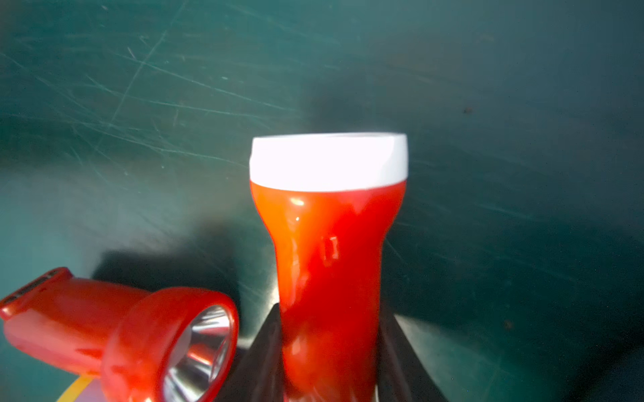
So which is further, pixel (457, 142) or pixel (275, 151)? Pixel (457, 142).
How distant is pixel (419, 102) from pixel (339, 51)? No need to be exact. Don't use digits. Four centimetres.
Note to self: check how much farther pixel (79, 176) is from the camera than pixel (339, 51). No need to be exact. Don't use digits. Five centimetres.
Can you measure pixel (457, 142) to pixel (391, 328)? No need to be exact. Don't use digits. Seven centimetres.
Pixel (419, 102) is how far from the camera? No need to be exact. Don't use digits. Nine centimetres.
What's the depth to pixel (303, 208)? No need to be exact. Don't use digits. Six centimetres.
